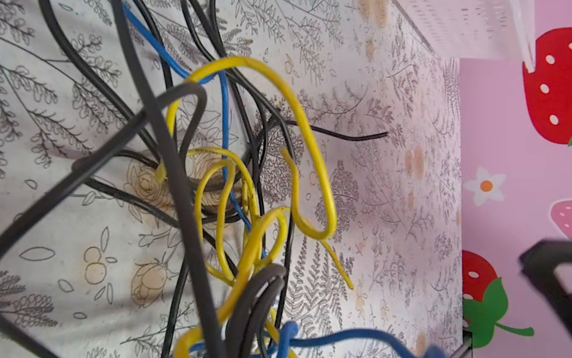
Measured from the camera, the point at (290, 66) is 259 millimeters away.
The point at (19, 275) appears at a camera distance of 115 millimeters.
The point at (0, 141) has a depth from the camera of 112 millimeters.
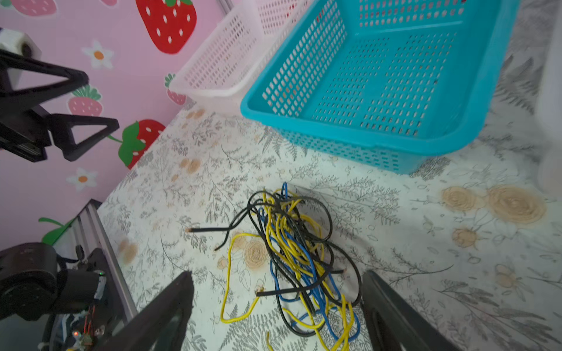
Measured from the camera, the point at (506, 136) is 222 millimeters away.
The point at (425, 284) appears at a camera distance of 191 millimeters.
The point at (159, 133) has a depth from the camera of 661 millimeters.
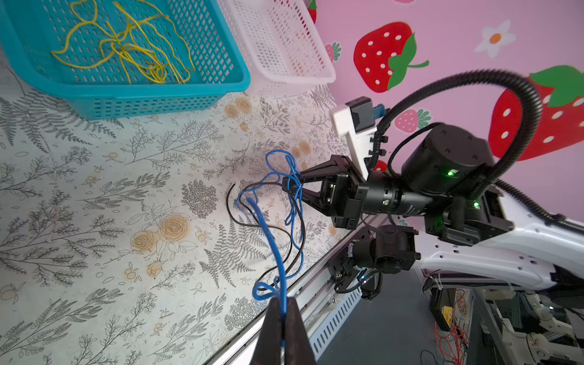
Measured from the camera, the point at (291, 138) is 518 millimeters away.
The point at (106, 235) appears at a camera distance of 263 millimeters.
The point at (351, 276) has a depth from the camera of 483 millimeters.
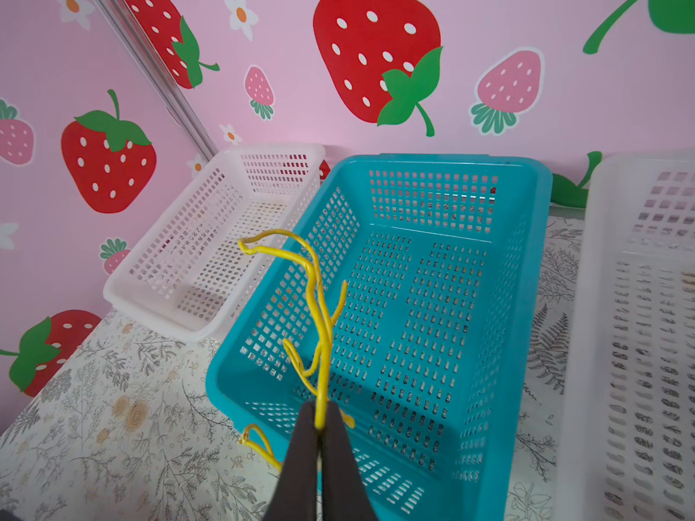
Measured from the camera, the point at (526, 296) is 253 millimeters away.
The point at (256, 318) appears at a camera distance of 325 millimeters.
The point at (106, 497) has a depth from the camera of 348 millimeters.
